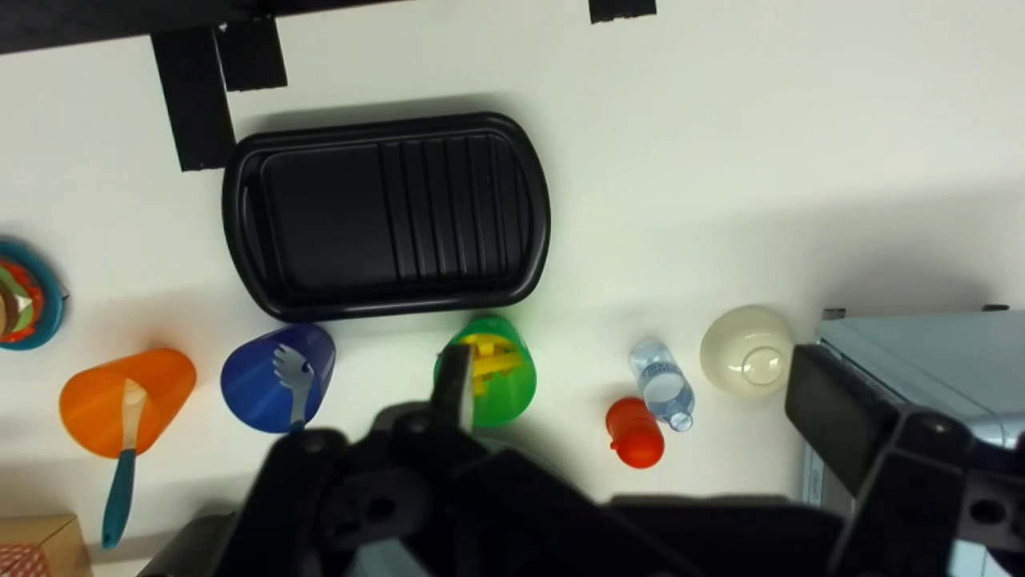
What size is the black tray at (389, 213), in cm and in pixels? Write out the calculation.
True size ≈ 25.6 cm
Edge pixels: (225, 234), (548, 204)
Apparent size = √((548 - 225)² + (234 - 204)²) = 324 px
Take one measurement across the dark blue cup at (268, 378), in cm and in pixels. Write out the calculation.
True size ≈ 8.1 cm
Edge pixels: (221, 378), (330, 378)
Apparent size = 330 - 221 = 109 px
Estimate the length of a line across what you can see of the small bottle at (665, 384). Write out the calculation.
True size ≈ 3.4 cm
Edge pixels: (643, 398), (682, 375)
Apparent size = √((682 - 643)² + (398 - 375)²) = 45 px
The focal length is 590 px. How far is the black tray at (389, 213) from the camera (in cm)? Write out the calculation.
Distance = focal length × true size / apparent size = 590 × 25.6 / 324 = 46.6 cm
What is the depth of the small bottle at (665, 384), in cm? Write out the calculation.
Distance = focal length × true size / apparent size = 590 × 3.4 / 45 = 44.6 cm
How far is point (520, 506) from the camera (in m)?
0.086
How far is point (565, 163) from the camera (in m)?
0.476
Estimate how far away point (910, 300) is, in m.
0.499
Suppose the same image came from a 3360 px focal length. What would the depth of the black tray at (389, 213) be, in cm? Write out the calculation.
Distance = focal length × true size / apparent size = 3360 × 25.6 / 324 = 265.5 cm
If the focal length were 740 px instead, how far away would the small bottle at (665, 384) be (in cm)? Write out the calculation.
Distance = focal length × true size / apparent size = 740 × 3.4 / 45 = 55.9 cm
